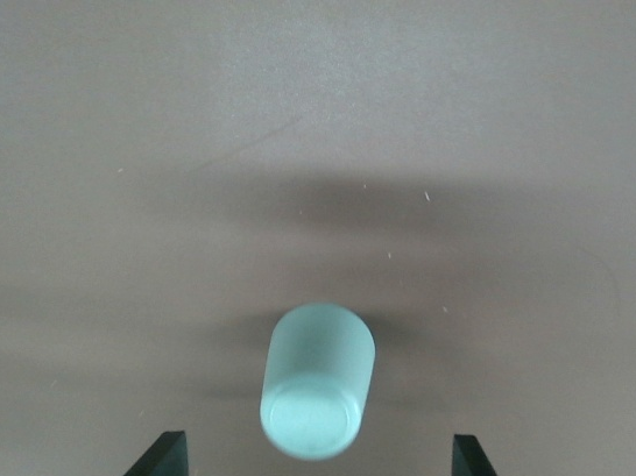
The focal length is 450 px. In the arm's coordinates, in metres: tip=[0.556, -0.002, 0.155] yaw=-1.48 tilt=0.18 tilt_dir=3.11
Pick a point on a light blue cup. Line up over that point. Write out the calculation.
Light blue cup: at (322, 348)
Spot straight below the gripper: (341, 301)
Offset right in the picture ≈ -0.010 m
Offset up in the picture ≈ -0.012 m
Picture right, in the arm's axes = (cos(yaw), sin(yaw)) = (cos(-1.48), sin(-1.48)) = (0.091, -0.996)
Picture up, in the arm's axes = (-sin(yaw), cos(yaw)) = (0.996, 0.091)
Move = offset right × picture right + offset up × picture up = -0.010 × (0.091, -0.996) + (-0.012) × (0.996, 0.091) = (-0.013, 0.009) m
Target = tip + move = (0.556, -0.002) + (-0.013, 0.009) = (0.543, 0.007) m
Distance to move = √((-0.013)² + 0.009²) = 0.016 m
Lined up already (within 0.02 m)? 0.016 < 0.02, so yes
